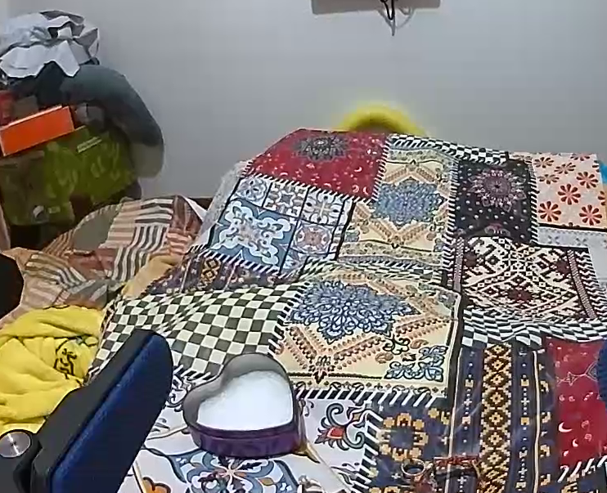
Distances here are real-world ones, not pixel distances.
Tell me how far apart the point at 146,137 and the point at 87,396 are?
6.398ft

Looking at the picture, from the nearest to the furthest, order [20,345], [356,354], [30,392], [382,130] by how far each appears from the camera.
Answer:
[356,354] → [30,392] → [20,345] → [382,130]

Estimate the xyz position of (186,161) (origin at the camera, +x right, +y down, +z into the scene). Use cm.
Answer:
(-47.0, -32.9, 196.3)

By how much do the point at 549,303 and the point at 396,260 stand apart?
0.794ft

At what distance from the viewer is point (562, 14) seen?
4.162 feet

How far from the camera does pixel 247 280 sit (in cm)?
76.0

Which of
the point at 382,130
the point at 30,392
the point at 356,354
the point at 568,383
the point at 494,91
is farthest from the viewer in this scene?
the point at 382,130

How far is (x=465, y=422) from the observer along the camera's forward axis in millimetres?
387

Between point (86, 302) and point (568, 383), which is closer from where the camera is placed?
point (568, 383)

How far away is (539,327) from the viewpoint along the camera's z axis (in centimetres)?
49.8

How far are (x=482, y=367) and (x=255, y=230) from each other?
19.42 inches

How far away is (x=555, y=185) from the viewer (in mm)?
809

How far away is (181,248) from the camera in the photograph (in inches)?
47.72

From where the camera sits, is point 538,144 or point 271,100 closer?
point 538,144

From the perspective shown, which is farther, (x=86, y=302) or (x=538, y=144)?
(x=538, y=144)

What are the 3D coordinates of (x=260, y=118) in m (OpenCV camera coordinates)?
(-0.161, -0.457, 1.776)

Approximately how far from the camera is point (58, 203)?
65.67 inches

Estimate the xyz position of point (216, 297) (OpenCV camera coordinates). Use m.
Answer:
(-0.101, 0.059, 0.577)

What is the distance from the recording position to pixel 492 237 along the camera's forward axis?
76.9 centimetres

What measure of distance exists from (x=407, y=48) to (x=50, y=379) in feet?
4.506

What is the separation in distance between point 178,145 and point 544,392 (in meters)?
1.782

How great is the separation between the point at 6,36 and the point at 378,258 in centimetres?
173.5

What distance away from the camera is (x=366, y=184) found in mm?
911
